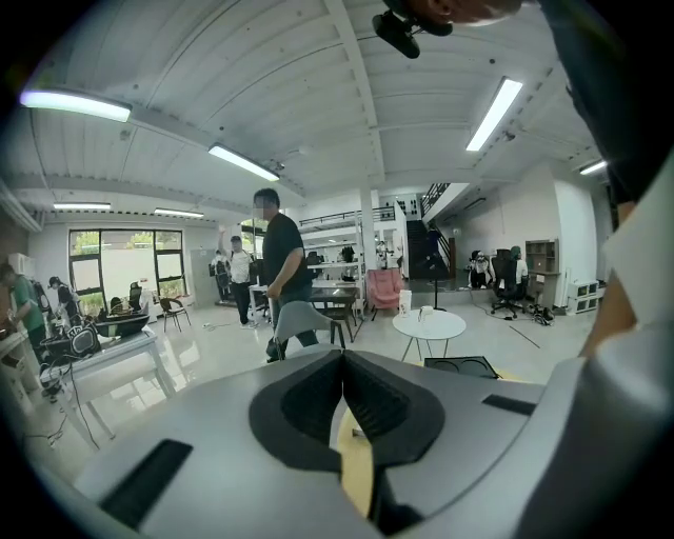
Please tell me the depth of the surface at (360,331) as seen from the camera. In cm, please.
244.6 centimetres
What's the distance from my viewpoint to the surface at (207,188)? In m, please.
2.556 metres
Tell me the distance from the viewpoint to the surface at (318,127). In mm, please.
1660 millimetres
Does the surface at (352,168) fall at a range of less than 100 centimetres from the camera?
Nope
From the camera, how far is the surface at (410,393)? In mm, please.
61 millimetres
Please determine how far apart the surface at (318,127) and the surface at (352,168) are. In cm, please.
125.9 centimetres
